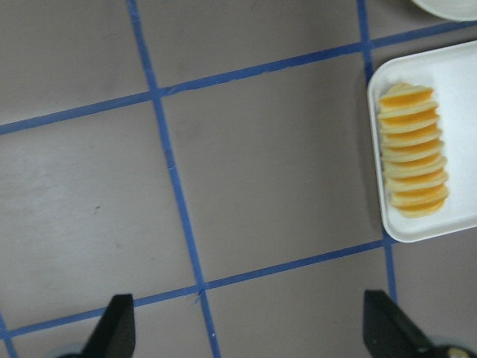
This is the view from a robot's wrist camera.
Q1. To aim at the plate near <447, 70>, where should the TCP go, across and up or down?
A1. Right 24.9cm, then up 13.4cm

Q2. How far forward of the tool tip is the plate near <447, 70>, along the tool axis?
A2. 28.9cm

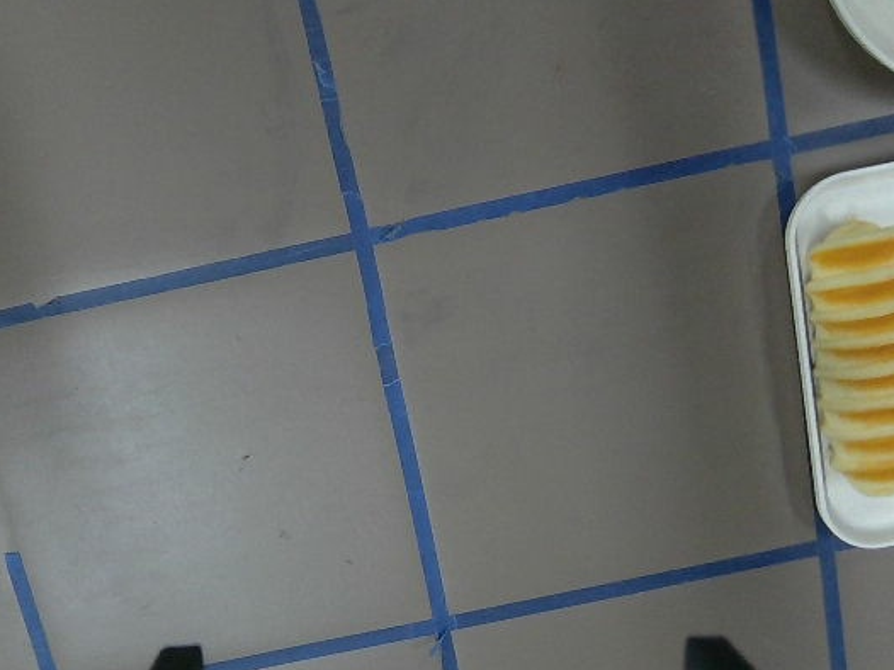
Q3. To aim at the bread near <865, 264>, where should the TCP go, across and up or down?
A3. Right 24.1cm, then up 8.7cm

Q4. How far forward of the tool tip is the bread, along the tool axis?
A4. 26.5cm

